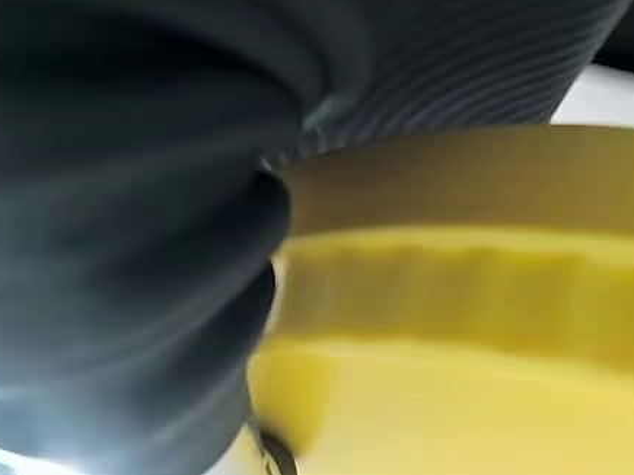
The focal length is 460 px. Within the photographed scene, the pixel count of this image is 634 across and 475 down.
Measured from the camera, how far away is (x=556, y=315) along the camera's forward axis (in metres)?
0.07

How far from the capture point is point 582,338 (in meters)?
0.07

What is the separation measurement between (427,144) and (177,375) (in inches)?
2.38

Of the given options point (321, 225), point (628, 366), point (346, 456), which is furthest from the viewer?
point (346, 456)

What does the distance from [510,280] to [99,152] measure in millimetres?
59

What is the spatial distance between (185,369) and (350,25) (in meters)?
0.06

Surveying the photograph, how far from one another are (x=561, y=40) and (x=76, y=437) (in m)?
0.12

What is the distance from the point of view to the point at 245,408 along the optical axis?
91mm

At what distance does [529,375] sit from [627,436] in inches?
1.50

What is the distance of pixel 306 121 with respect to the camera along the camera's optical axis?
82mm

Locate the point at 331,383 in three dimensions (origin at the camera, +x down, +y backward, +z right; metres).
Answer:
(0.035, -0.105, 0.004)

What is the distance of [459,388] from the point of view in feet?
0.31

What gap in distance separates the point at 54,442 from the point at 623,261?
8.8 centimetres

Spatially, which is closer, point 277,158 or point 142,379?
point 142,379

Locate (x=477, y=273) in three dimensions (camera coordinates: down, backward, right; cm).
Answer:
(0.6, -7.3, 2.5)

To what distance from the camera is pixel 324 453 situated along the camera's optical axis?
0.12 metres

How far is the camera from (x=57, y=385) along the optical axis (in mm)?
62

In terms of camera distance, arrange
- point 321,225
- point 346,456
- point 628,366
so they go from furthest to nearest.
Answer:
point 346,456 → point 321,225 → point 628,366

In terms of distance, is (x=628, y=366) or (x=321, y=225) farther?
(x=321, y=225)

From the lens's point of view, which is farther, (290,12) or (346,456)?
(346,456)

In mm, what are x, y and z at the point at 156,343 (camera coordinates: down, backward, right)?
(15, -64, -23)

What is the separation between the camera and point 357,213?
0.08m

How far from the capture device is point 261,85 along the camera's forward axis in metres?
0.07
